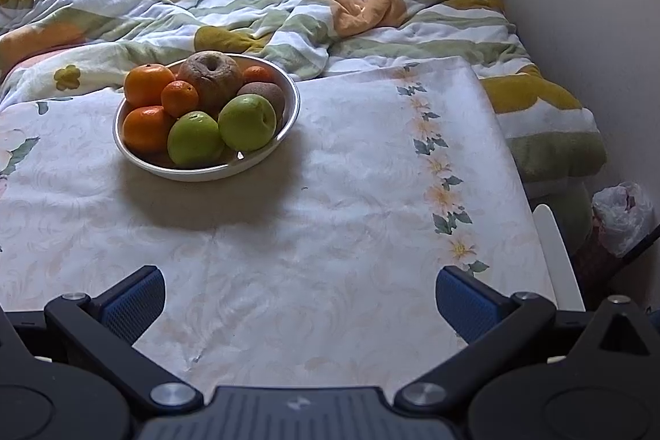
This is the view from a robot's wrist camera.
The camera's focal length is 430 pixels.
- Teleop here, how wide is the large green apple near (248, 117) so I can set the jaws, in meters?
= 0.050
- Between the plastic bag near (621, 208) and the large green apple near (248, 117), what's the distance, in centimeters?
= 73.7
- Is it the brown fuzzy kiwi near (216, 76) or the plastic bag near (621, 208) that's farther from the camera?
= plastic bag
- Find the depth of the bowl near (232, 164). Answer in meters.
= 0.365
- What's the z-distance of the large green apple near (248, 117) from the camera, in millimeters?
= 366
